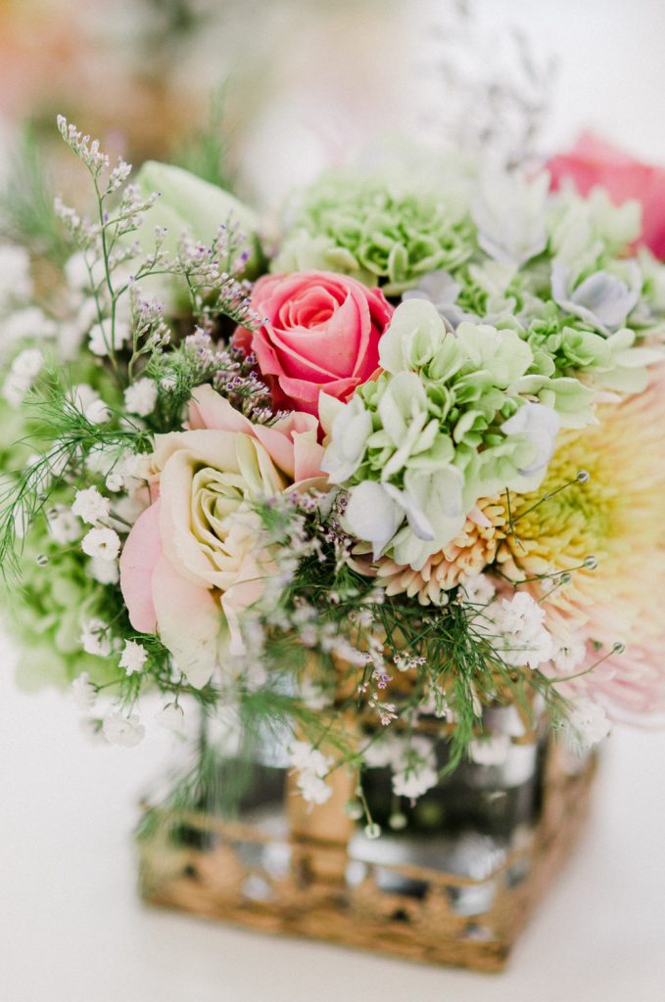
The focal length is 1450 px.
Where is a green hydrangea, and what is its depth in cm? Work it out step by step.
Pixel: (443, 431)
Edges: (346, 517), (531, 350)
Apparent size = sqrt((531 - 346)^2 + (517 - 350)^2) = 249 px
True size ≈ 7.5 cm
Depth = focal length * true size / apparent size = 1450 * 7.5 / 249 = 43.7 cm
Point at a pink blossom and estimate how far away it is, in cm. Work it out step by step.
Pixel: (316, 336)
Edges: (260, 368), (382, 296)
Apparent size = sqrt((382 - 260)^2 + (368 - 296)^2) = 142 px
True size ≈ 4.6 cm
Depth = focal length * true size / apparent size = 1450 * 4.6 / 142 = 47.0 cm
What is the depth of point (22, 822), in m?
0.63
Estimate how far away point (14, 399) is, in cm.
51.0
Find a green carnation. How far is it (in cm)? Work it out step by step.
Pixel: (374, 234)
Edges: (286, 230), (472, 238)
Apparent size = sqrt((472 - 286)^2 + (238 - 230)^2) = 186 px
True size ≈ 6.6 cm
Depth = focal length * true size / apparent size = 1450 * 6.6 / 186 = 51.5 cm
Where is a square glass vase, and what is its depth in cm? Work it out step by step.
Pixel: (390, 875)
Edges: (141, 875), (575, 839)
Apparent size = sqrt((575 - 141)^2 + (875 - 839)^2) = 435 px
True size ≈ 16.5 cm
Depth = focal length * true size / apparent size = 1450 * 16.5 / 435 = 55.0 cm
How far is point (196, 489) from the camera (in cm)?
45.6
